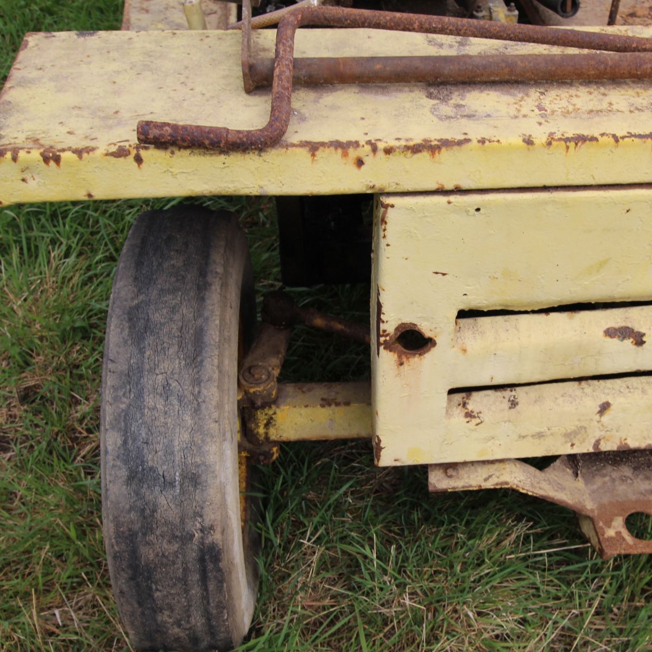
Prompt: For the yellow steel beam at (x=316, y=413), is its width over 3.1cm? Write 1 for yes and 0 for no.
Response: 1

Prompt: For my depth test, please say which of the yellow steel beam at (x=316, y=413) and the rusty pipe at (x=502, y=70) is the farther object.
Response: the yellow steel beam

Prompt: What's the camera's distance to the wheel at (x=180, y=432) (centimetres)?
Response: 162.9cm

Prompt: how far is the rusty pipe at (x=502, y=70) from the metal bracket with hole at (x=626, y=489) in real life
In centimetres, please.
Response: 70.0cm

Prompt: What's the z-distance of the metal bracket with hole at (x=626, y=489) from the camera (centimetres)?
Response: 194.8cm

